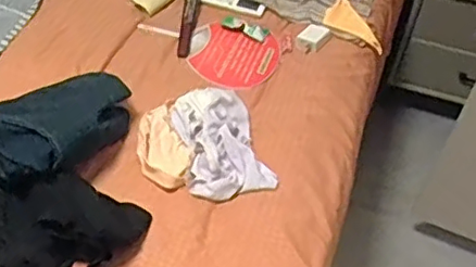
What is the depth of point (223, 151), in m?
1.11
